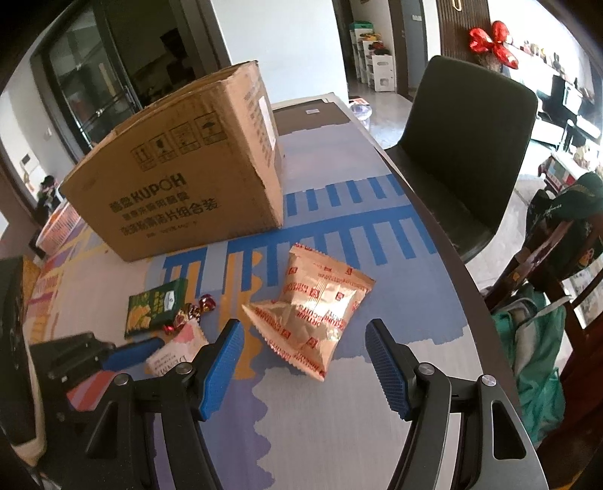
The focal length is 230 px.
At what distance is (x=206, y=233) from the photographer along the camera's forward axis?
221 mm

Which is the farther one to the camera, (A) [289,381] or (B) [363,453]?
(A) [289,381]

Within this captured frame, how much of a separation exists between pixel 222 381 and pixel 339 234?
0.532 ft

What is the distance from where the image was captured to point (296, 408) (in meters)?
0.133

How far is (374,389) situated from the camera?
13.0cm

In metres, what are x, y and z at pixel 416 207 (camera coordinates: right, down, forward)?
(0.112, -0.053, 0.211)

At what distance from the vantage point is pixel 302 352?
0.442ft

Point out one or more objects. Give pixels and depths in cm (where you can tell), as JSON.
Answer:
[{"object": "orange foil snack bag", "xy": [317, 313], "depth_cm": 13.4}, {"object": "green bag", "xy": [535, 339]}, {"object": "dark chair", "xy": [464, 150], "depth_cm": 41.9}, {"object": "pink basket", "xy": [57, 225]}]

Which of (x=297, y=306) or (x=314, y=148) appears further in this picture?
(x=314, y=148)

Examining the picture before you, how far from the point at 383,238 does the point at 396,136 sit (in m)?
1.981

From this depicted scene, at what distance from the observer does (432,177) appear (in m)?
0.568

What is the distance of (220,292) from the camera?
19.9cm

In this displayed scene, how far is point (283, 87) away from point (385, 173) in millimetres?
1191

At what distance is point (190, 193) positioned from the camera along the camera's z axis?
175 millimetres

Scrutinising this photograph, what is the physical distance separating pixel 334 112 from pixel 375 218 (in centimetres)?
31.9

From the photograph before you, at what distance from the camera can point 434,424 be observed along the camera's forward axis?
4.5cm

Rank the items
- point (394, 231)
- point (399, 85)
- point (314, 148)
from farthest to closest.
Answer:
point (399, 85), point (314, 148), point (394, 231)

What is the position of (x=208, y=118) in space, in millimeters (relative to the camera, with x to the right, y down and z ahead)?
(-64, -94, 123)
